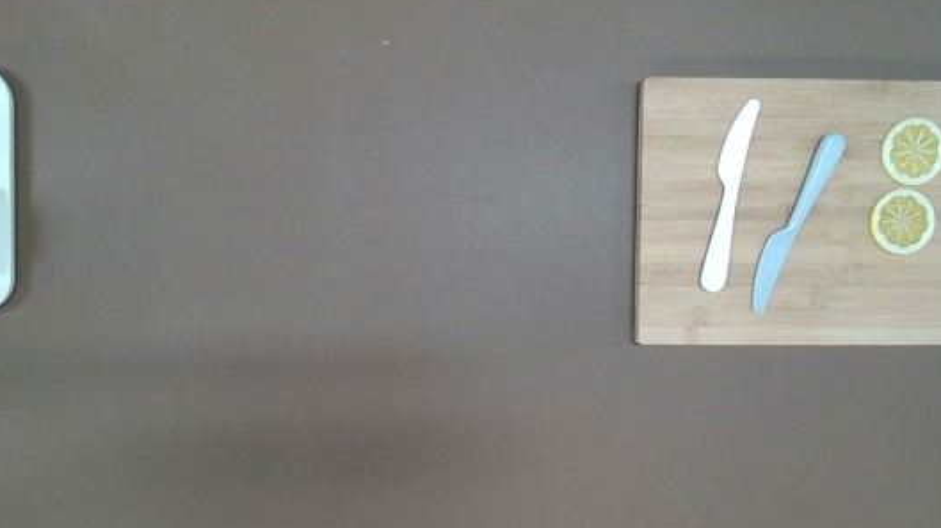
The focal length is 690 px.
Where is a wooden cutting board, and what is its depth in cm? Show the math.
Pixel: (844, 292)
Edges: (818, 343), (822, 80)
Size in the image = √((822 - 818)² + (343 - 80)²) = 263 px
Actual size ≈ 23.9 cm
Depth = focal length × actual size / size in the image = 690 × 23.9 / 263 = 62.7 cm
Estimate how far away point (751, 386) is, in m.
0.646
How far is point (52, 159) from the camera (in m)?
0.613
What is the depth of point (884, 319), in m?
0.637
